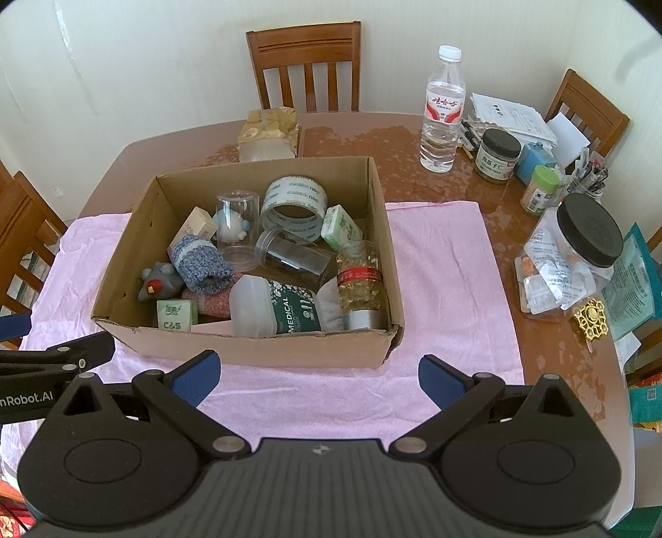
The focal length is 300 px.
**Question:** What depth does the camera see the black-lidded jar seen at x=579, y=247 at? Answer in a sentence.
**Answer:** It's 22.4 cm away.

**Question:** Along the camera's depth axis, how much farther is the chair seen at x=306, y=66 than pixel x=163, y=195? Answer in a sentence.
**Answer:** My estimate is 50.6 cm.

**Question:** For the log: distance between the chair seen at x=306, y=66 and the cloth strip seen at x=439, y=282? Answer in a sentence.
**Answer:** The distance is about 93.6 cm.

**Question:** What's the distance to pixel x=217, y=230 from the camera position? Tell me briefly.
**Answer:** Roughly 37.2 cm.

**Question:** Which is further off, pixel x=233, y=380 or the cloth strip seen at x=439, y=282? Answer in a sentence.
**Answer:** It would be the cloth strip seen at x=439, y=282.

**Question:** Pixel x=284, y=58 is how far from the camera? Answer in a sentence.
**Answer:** I'd say 83.8 cm.

